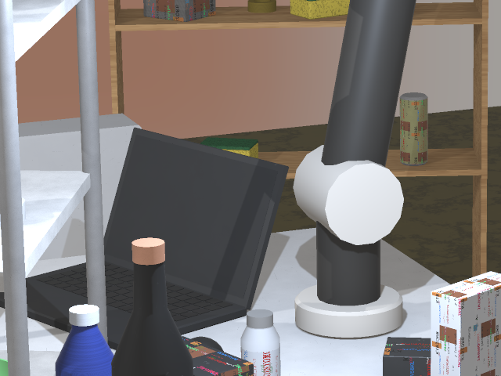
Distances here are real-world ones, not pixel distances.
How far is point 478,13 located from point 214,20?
1.631 feet

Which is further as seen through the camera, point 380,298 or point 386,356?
point 380,298

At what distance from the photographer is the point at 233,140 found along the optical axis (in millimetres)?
4338

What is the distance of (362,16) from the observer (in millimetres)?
2648

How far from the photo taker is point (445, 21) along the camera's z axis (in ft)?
13.69

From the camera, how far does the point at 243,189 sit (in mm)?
2839

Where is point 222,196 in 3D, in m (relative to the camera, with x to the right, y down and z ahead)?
(-0.036, 0.011, 2.864)

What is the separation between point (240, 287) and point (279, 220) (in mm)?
3308

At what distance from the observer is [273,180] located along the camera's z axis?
2804 mm

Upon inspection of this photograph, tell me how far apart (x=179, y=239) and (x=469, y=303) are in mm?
686

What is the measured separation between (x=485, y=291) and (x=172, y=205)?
0.71 metres

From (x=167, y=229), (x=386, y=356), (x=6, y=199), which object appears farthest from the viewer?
(x=167, y=229)

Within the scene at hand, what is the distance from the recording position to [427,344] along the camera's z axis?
2597mm

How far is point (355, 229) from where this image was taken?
105.34 inches

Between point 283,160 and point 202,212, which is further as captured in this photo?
point 283,160

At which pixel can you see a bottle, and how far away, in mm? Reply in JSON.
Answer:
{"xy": [261, 343], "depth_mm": 2492}

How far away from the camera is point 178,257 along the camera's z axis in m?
2.90

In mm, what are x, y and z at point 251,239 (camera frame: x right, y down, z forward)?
(1, 64, 2811)
